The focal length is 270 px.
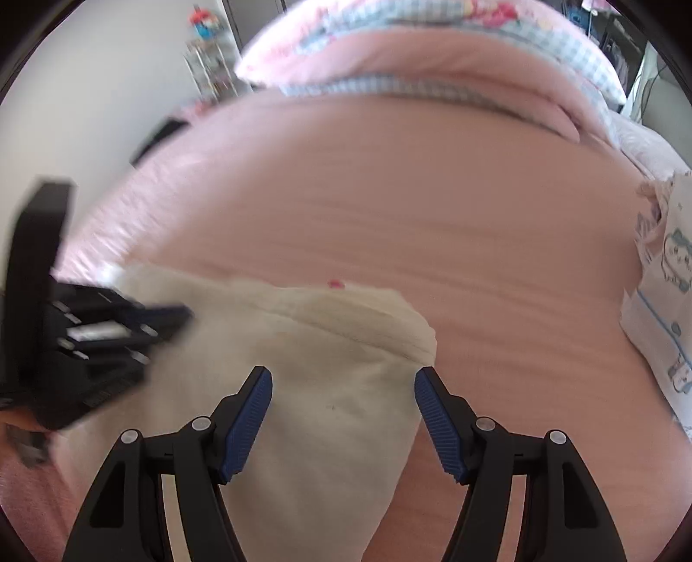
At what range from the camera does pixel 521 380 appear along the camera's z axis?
127 millimetres

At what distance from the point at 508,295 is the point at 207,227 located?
310 millimetres

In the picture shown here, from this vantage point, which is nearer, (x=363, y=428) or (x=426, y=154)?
(x=363, y=428)

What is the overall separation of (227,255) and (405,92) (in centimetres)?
51.9

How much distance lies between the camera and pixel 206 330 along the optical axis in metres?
0.170

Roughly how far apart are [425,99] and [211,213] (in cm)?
48.9

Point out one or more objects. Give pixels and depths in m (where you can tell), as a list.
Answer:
- cream garment [325,346]: 0.138 m
- small shelf [207,65]

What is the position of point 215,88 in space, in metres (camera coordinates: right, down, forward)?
(-1.103, -1.815, 1.555)

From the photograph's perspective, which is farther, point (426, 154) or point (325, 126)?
point (325, 126)

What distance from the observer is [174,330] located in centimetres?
17.0

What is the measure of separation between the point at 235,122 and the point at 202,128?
0.813 ft

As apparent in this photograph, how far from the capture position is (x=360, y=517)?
9.8cm

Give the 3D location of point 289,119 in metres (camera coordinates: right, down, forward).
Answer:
(-0.120, -0.398, 0.481)

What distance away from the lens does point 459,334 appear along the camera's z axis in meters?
0.153

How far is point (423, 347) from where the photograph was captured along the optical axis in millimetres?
130

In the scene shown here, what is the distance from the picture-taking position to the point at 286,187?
0.948 ft

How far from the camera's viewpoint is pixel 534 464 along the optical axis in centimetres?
5.6

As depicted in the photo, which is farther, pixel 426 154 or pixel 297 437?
pixel 426 154
